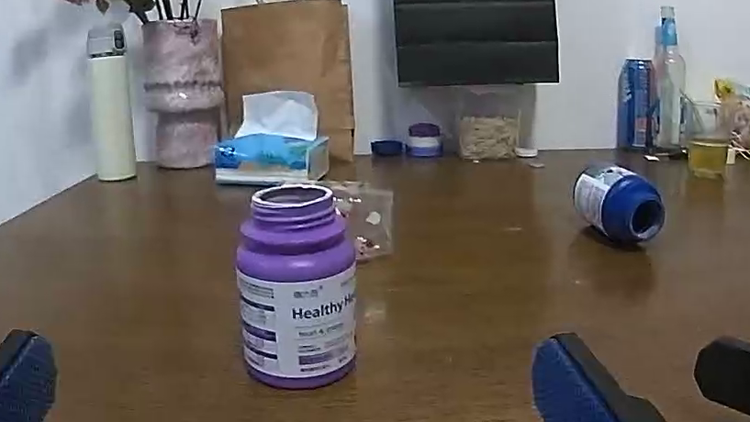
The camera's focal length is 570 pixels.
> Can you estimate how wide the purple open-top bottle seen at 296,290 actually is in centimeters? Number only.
6.0
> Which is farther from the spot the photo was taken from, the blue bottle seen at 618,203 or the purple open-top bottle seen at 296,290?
blue bottle
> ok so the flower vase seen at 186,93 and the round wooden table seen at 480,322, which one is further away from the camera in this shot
flower vase
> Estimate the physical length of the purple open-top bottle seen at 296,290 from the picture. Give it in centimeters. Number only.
11.0
